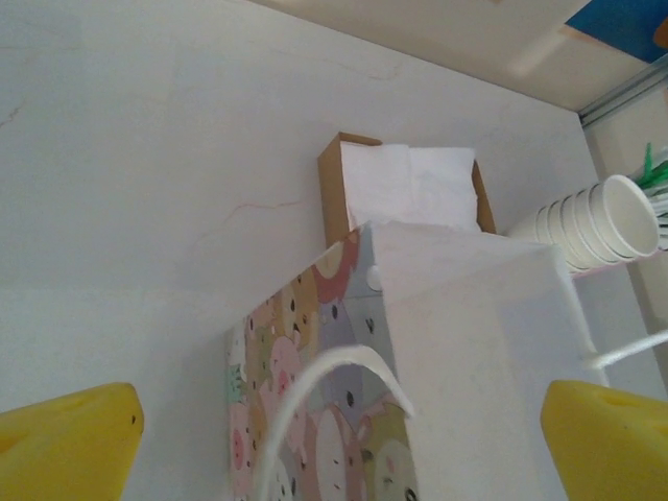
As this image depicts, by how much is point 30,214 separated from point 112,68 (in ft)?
0.57

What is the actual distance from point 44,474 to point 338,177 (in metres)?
0.39

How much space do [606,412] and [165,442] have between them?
0.34 meters

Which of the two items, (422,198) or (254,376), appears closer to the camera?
(254,376)

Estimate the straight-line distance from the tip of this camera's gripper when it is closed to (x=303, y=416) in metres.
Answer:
0.12

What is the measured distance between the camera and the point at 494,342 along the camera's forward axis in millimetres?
239

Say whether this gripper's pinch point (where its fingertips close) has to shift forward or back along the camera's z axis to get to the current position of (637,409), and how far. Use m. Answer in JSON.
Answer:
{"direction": "back", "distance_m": 0.019}

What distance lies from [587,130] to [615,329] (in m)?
0.44

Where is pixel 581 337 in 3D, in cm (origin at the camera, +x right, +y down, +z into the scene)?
(11.7, 4.1, 19.3)

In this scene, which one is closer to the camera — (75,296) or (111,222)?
(75,296)

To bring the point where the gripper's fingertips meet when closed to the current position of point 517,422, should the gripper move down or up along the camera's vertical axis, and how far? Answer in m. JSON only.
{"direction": "down", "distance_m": 0.060}

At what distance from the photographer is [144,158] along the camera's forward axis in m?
0.40

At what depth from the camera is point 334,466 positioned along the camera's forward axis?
0.17 m

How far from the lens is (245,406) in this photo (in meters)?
0.30

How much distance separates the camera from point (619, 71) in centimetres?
76.1

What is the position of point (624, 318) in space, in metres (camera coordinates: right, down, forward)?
(0.482, 0.114, 0.675)

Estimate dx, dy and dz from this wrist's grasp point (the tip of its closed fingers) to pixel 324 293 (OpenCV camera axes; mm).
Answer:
(-6, -15, 94)

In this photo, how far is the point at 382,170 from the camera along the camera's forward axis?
0.47 metres

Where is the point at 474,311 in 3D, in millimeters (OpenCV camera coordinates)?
(86, 38, 251)

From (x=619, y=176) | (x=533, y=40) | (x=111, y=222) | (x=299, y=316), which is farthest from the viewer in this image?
(x=533, y=40)

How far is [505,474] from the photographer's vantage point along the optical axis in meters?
0.23

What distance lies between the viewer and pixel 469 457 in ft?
0.83

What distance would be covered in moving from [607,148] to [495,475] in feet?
2.76

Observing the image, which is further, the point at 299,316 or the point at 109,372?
the point at 109,372

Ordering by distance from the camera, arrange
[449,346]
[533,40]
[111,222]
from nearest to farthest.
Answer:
[449,346] → [111,222] → [533,40]

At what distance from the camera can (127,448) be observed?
90 millimetres

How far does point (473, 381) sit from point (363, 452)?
0.12 metres
